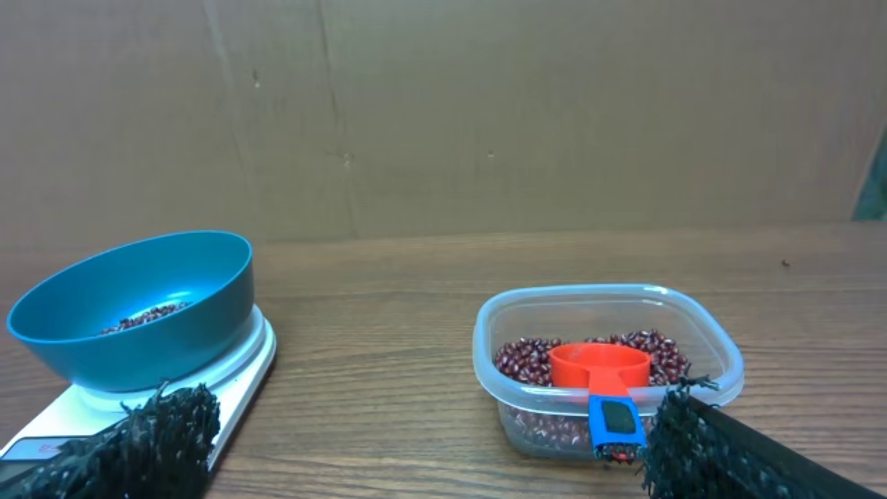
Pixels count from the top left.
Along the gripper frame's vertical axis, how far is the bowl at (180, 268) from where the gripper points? 12 centimetres down.
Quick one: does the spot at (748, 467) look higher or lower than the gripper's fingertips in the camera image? Lower.
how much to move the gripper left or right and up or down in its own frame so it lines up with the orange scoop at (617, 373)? 10 centimetres right and 10 centimetres down.
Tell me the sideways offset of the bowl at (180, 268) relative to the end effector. 25 centimetres left.
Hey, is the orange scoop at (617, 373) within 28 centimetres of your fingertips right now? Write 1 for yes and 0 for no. 1
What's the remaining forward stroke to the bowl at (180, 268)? 31 centimetres.
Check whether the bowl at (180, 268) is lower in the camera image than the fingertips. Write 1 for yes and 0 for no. 0.
